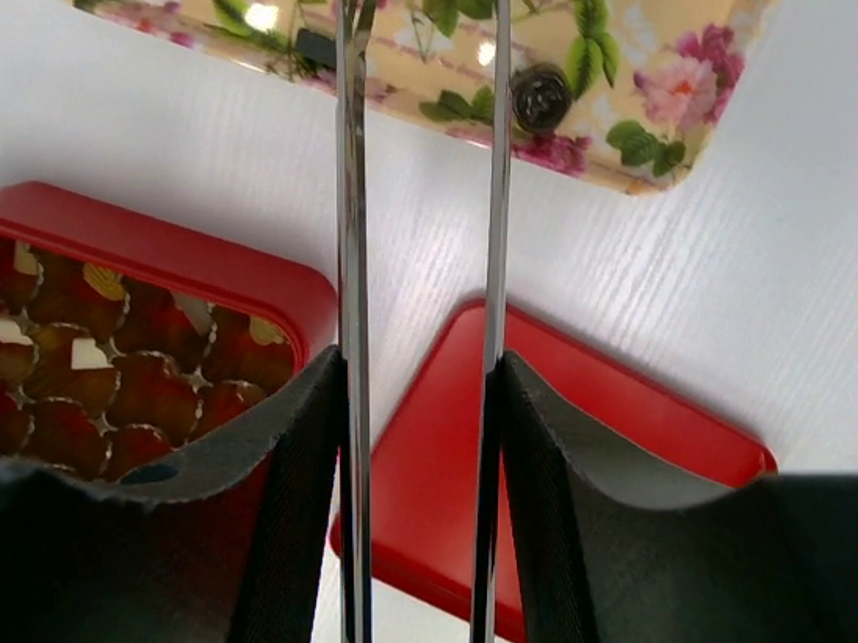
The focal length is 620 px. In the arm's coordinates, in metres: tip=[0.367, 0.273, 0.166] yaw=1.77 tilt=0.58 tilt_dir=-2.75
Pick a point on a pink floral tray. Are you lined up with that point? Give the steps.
Pink floral tray: pixel (645, 5)
Spot straight below the gripper: (464, 230)
Offset right in the picture ≈ 0.072 m
Offset up in the picture ≈ 0.097 m
Picture right, in the arm's axes = (cos(yaw), sin(yaw)) = (cos(1.77), sin(1.77)) = (-0.198, 0.980)
Picture up, in the arm's axes = (-sin(yaw), cos(yaw)) = (-0.980, -0.198)
Move = offset right · picture right + offset up · picture up = 0.072 · (-0.198, 0.980) + 0.097 · (-0.980, -0.198) = (-0.109, 0.051) m
Goal = tip + move = (0.367, 0.273) + (-0.109, 0.051) = (0.258, 0.324) m
Length of the move = √((-0.109)² + 0.051²) = 0.120 m
Lined up (within 0.02 m)? 0.120 ≥ 0.02, so no
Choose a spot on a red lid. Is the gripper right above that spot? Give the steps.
Red lid: pixel (423, 474)
Spot straight below the gripper: (464, 230)
Offset right in the picture ≈ -0.021 m
Offset up in the picture ≈ -0.139 m
Picture right, in the arm's axes = (cos(yaw), sin(yaw)) = (cos(1.77), sin(1.77)) = (-0.198, 0.980)
Picture up, in the arm's axes = (-sin(yaw), cos(yaw)) = (-0.980, -0.198)
Move = offset right · picture right + offset up · picture up = -0.021 · (-0.198, 0.980) + (-0.139) · (-0.980, -0.198) = (0.140, 0.007) m
Goal = tip + move = (0.367, 0.273) + (0.140, 0.007) = (0.507, 0.280) m
Length of the move = √(0.140² + 0.007²) = 0.140 m
Lined up (within 0.02 m)? 0.140 ≥ 0.02, so no
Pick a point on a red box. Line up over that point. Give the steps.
Red box: pixel (104, 334)
Spot straight below the gripper: (464, 230)
Offset right in the picture ≈ -0.162 m
Offset up in the picture ≈ -0.044 m
Picture right, in the arm's axes = (cos(yaw), sin(yaw)) = (cos(1.77), sin(1.77)) = (-0.198, 0.980)
Picture up, in the arm's axes = (-sin(yaw), cos(yaw)) = (-0.980, -0.198)
Move = offset right · picture right + offset up · picture up = -0.162 · (-0.198, 0.980) + (-0.044) · (-0.980, -0.198) = (0.075, -0.150) m
Goal = tip + move = (0.367, 0.273) + (0.075, -0.150) = (0.442, 0.123) m
Length of the move = √(0.075² + (-0.150)²) = 0.168 m
Lined up already (within 0.02 m)? 0.168 ≥ 0.02, so no
